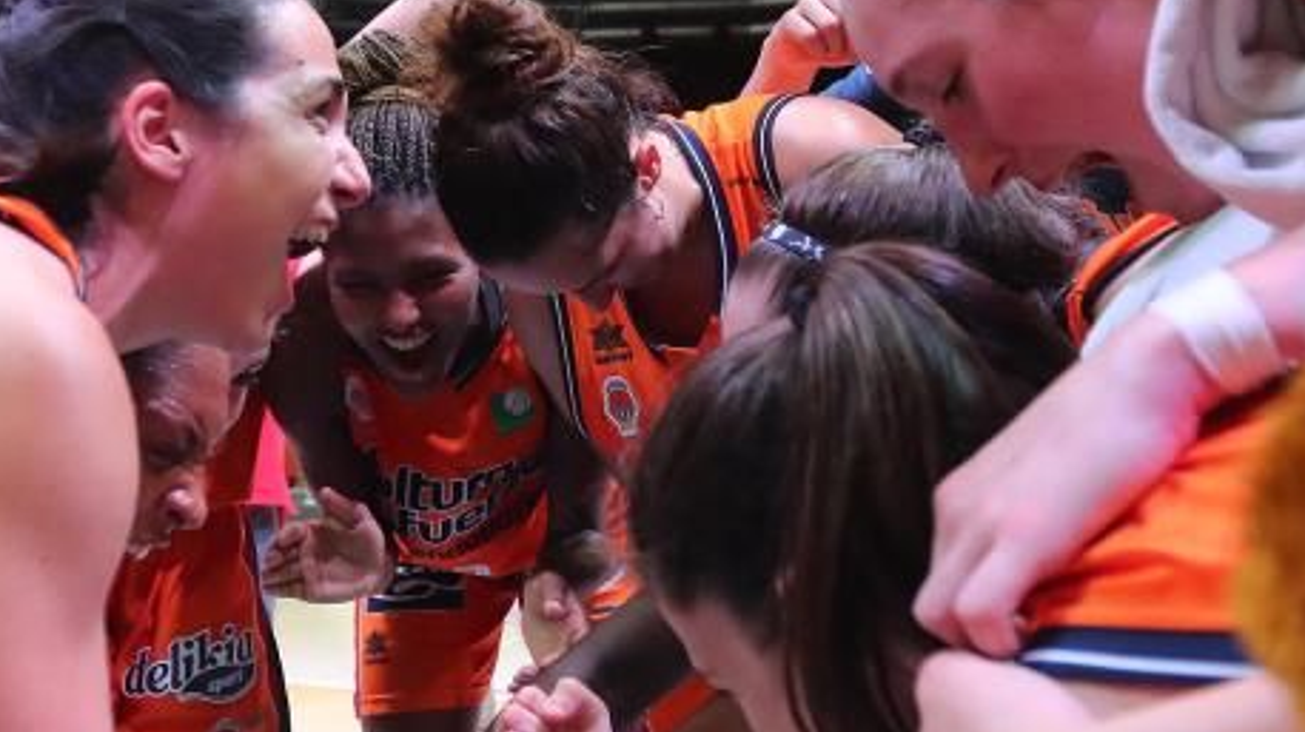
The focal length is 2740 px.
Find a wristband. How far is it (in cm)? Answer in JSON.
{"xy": [1223, 331], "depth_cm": 128.6}
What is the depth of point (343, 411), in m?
2.481
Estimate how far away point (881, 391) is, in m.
1.424
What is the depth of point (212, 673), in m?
2.402
